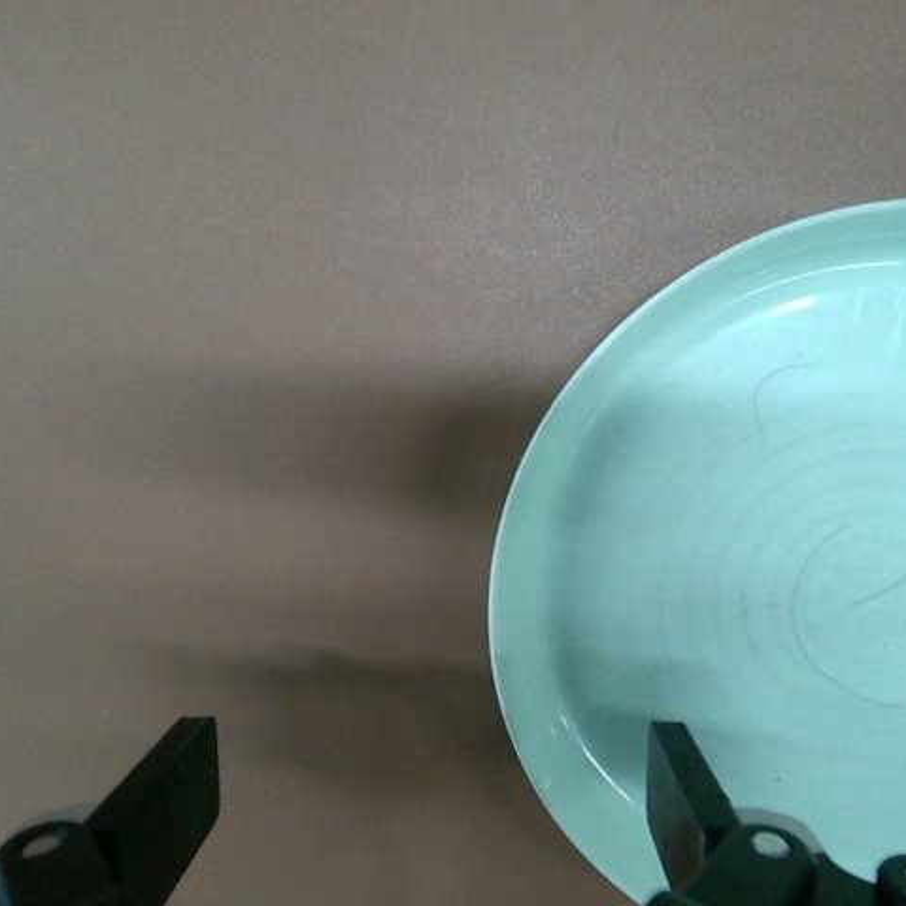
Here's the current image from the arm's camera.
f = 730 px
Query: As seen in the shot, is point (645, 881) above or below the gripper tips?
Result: below
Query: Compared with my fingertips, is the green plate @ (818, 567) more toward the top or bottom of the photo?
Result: top
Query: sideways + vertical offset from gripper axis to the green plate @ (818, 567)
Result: 4 inches right, 1 inch up
